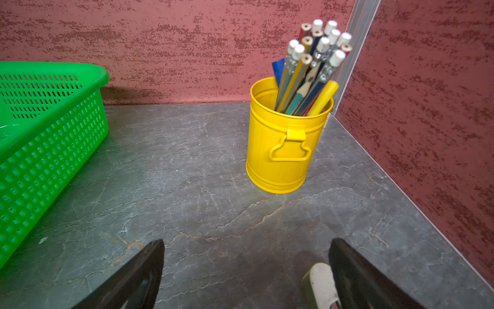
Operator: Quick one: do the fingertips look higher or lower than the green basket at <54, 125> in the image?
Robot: lower
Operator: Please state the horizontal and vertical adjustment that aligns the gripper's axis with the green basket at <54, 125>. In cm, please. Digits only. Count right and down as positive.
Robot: [-21.2, -2.7]
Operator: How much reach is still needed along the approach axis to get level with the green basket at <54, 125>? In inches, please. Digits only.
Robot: 4.7
